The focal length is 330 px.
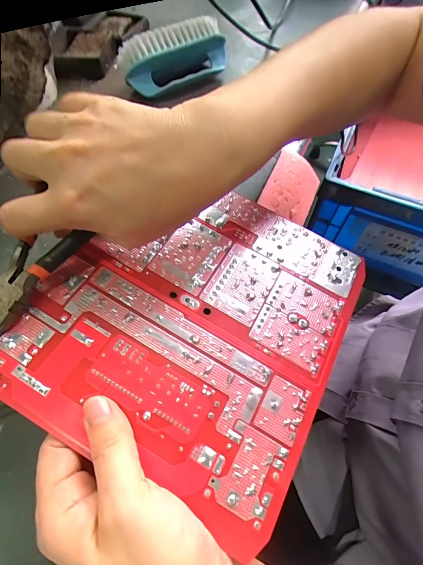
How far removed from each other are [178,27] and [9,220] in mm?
302

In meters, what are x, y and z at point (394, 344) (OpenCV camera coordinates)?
(0.170, 0.057, 0.307)

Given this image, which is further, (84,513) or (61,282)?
(61,282)

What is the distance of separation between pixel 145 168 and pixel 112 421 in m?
0.127

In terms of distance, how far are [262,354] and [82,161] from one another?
147 mm

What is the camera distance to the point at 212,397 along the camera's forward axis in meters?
0.187

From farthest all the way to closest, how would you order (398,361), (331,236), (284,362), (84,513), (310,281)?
1. (331,236)
2. (398,361)
3. (310,281)
4. (284,362)
5. (84,513)

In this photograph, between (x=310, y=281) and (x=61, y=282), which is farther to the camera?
(x=310, y=281)

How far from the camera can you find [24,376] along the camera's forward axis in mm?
176

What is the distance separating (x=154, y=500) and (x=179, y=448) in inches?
1.25

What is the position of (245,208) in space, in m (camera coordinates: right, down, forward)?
(0.026, -0.056, 0.254)

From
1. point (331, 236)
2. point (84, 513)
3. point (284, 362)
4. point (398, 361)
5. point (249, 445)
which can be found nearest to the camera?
point (84, 513)

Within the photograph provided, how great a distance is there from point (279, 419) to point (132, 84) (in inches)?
14.08

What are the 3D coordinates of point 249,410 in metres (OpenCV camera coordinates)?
(0.021, 0.072, 0.187)

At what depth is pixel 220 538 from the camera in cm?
15.8

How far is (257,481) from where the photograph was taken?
0.171 m

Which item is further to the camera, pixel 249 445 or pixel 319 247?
pixel 319 247

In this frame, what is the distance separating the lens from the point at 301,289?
0.749ft

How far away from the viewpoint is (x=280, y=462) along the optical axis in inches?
6.95

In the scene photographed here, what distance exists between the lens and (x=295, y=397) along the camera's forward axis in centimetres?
19.4

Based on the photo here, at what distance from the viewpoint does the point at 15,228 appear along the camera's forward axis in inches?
6.94

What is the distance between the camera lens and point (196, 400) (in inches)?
7.28

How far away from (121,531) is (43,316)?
117mm
